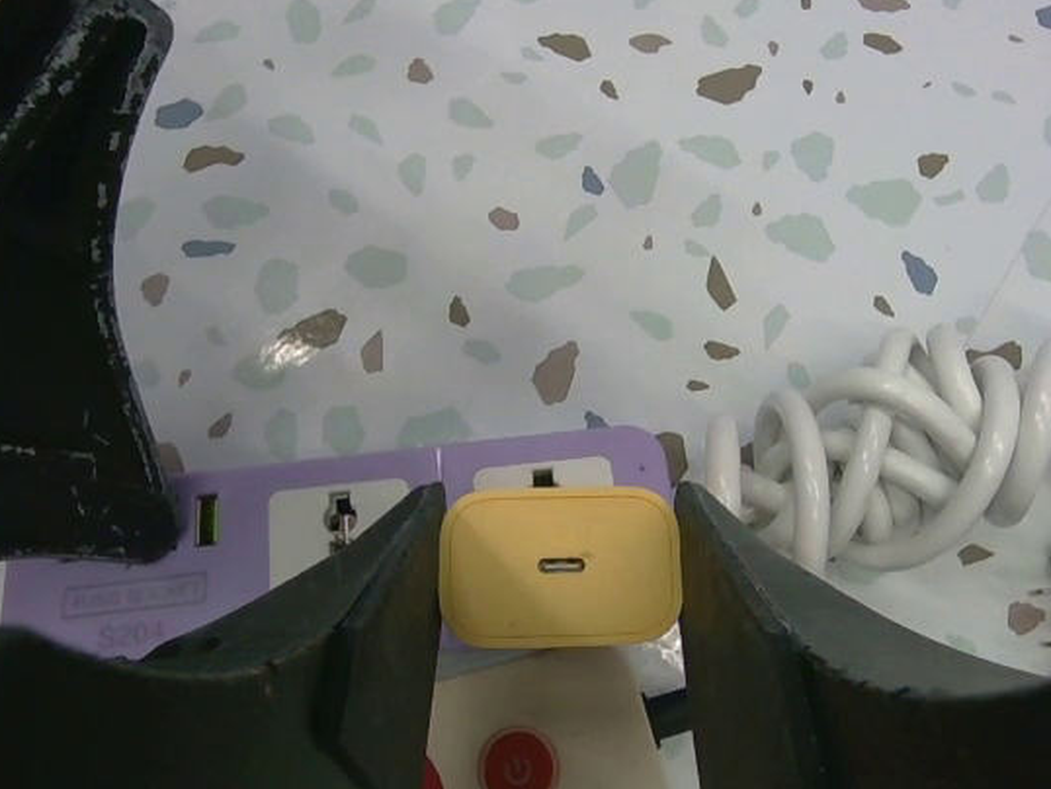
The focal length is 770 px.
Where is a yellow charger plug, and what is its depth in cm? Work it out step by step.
Location: (547, 567)
Edges: (558, 488), (561, 646)
Size in pixels = sqrt((561 - 558)**2 + (646 - 488)**2) = 158 px
Real size ~ 2.7 cm
Depth = focal length * real size / size in pixels = 770 * 2.7 / 158 = 13.2 cm
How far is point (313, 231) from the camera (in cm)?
24.3
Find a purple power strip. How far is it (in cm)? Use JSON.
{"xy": [110, 610], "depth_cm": 17.5}
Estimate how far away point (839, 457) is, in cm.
19.2
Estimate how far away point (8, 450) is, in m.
0.136
